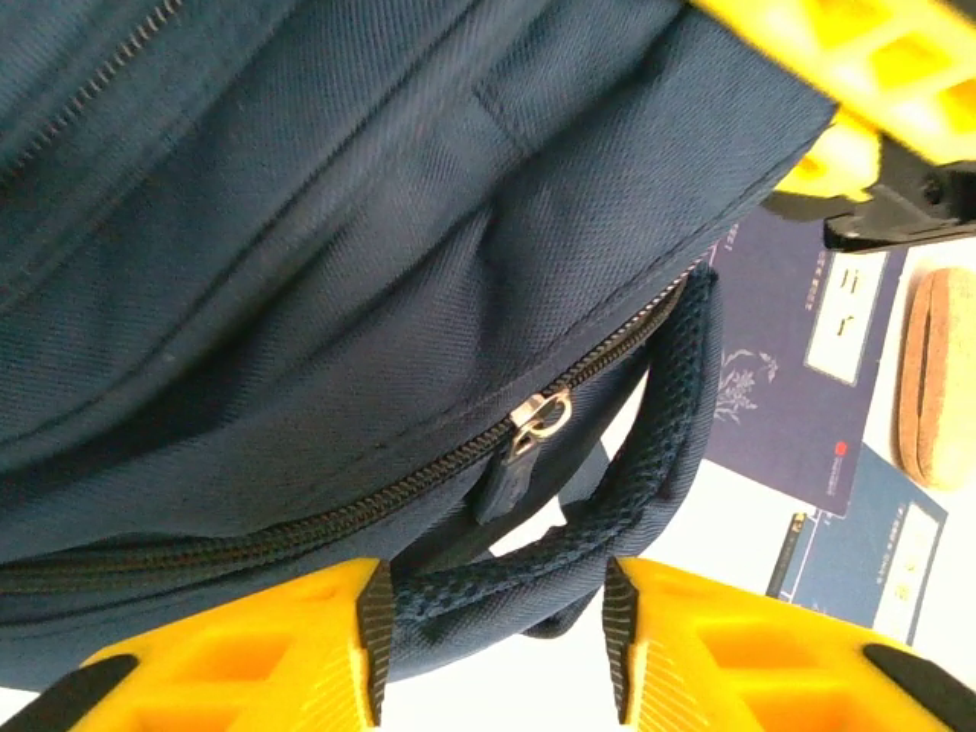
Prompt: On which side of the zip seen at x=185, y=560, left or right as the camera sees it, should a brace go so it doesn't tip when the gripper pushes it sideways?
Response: Left.

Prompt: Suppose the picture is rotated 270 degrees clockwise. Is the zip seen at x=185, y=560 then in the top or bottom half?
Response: Bottom.

